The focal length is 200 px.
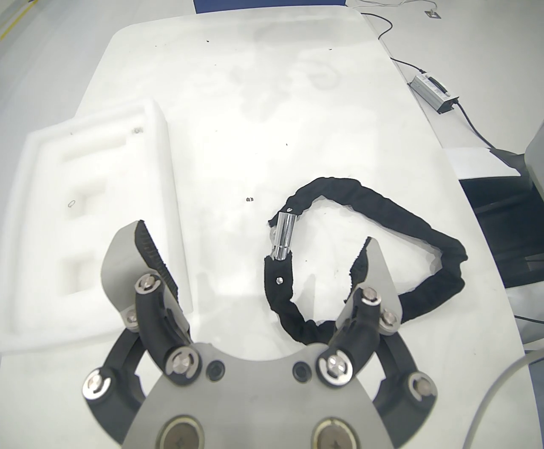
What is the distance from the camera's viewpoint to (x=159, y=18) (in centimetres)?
157.4

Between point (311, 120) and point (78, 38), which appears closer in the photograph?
point (311, 120)

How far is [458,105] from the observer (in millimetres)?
1094

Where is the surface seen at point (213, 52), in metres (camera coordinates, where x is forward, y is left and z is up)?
(0.394, 0.094, 0.355)

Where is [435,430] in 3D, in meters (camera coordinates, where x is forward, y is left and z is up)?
(0.166, -0.166, -0.191)

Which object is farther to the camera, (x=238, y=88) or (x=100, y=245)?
(x=238, y=88)

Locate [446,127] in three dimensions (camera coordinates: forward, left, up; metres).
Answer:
(1.070, -1.047, 0.565)

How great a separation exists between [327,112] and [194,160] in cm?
22.3

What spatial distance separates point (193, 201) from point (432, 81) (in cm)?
161.8

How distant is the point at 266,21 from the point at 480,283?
2.024 ft

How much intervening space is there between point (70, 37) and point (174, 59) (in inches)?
92.40

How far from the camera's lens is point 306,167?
0.283 m

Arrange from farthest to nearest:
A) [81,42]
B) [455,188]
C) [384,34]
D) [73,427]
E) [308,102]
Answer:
[81,42], [384,34], [308,102], [455,188], [73,427]

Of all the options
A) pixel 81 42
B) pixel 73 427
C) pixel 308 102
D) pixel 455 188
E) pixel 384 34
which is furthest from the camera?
pixel 81 42

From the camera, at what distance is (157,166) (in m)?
0.249

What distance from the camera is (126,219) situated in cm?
22.8

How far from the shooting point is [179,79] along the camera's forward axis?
0.367 m

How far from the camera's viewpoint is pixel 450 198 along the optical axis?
25.5 centimetres

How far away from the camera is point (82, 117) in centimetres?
28.7

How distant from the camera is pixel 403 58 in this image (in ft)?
4.254

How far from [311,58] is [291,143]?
0.222m

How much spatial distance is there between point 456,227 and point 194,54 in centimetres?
53.9

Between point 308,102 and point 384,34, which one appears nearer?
point 308,102
